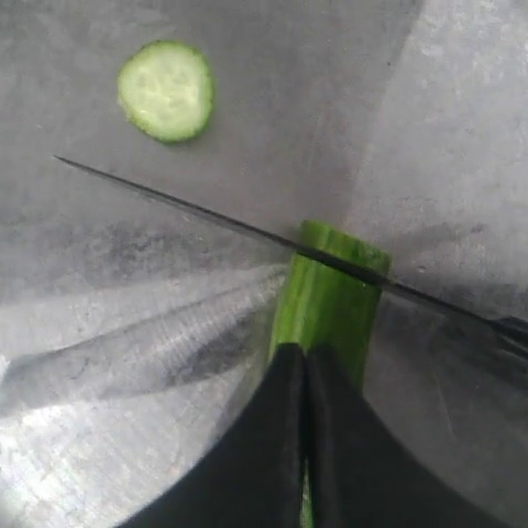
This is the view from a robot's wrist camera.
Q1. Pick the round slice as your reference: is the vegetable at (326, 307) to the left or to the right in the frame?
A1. right

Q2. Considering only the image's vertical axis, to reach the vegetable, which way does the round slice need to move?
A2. down

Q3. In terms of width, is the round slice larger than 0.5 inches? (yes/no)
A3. yes

